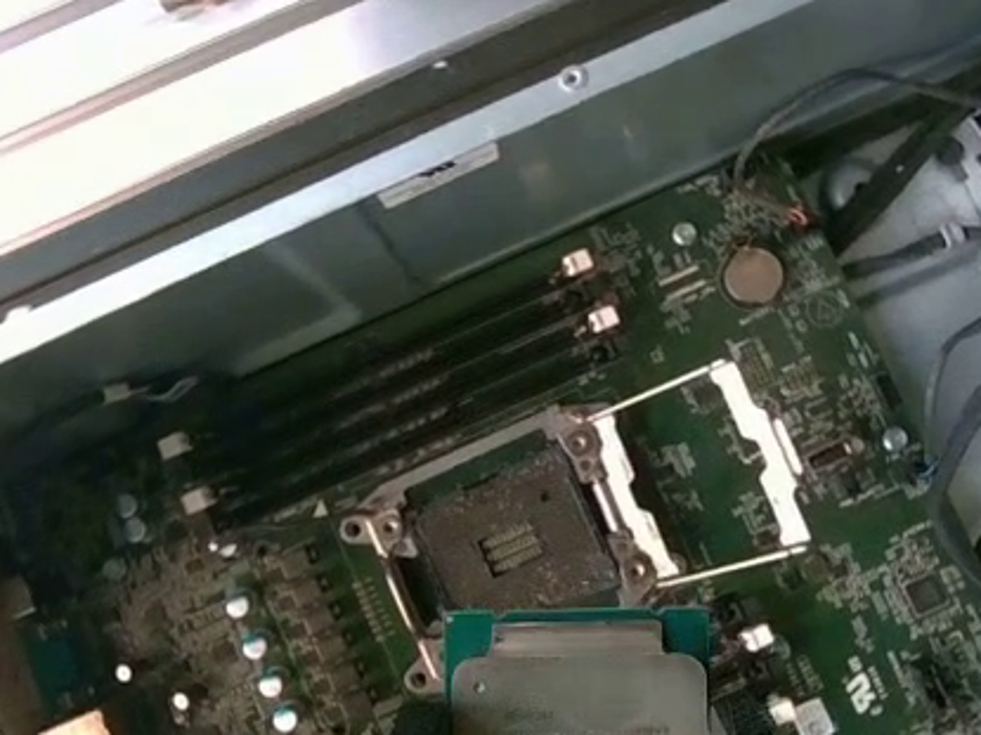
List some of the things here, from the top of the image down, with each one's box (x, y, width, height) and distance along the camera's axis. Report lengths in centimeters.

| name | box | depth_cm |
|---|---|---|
| black cable | [730, 69, 246, 115] | 28.8 |
| silver round metal object | [723, 246, 64, 61] | 32.0 |

